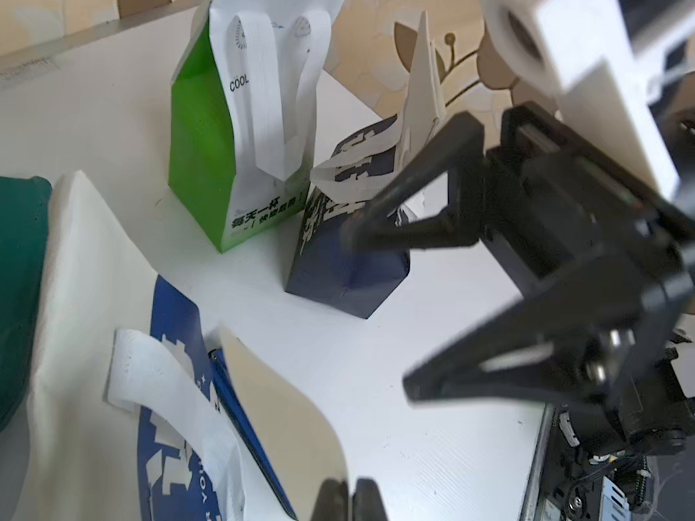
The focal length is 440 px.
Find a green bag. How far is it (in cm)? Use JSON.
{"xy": [244, 82], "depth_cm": 32.7}
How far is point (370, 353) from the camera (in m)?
0.475
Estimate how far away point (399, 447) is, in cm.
43.3
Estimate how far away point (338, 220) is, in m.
0.376
